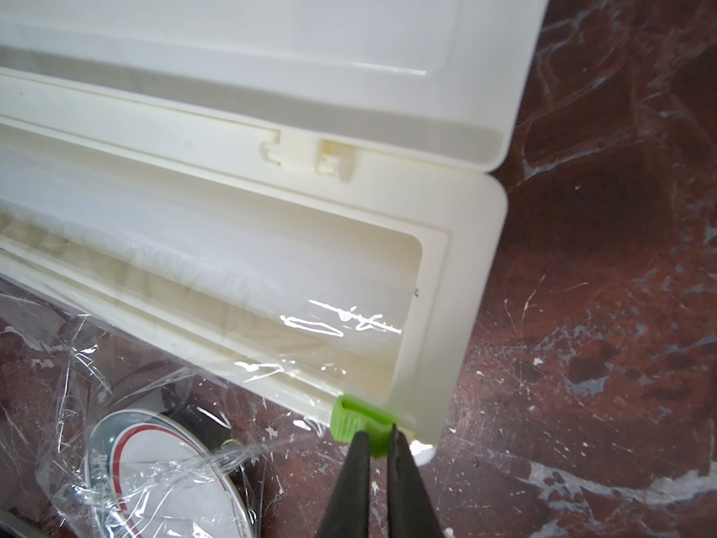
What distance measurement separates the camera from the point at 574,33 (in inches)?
5.01

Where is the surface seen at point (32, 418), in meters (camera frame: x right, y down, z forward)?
(-0.343, 0.147, 0.340)

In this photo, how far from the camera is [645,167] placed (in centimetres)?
12.5

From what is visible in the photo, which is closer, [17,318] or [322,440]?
[322,440]

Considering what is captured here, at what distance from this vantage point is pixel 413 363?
0.094 meters

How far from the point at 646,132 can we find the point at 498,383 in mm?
129

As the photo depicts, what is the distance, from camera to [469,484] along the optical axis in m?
0.176

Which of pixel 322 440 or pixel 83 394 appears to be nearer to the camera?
pixel 322 440

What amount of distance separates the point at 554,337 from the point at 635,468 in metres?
0.073

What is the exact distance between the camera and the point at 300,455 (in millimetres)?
218

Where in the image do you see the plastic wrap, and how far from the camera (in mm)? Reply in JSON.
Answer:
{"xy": [95, 371], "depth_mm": 288}

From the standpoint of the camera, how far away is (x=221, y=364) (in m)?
0.121

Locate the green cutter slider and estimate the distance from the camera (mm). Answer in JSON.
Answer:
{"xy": [356, 417], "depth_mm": 98}

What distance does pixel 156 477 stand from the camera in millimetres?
272

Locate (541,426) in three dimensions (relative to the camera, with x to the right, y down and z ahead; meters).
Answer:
(0.099, 0.079, 0.157)

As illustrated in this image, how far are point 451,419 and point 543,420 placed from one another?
49 mm

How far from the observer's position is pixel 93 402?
0.297 metres

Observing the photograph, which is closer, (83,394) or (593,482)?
(593,482)

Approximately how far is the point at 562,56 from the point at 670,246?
93 mm
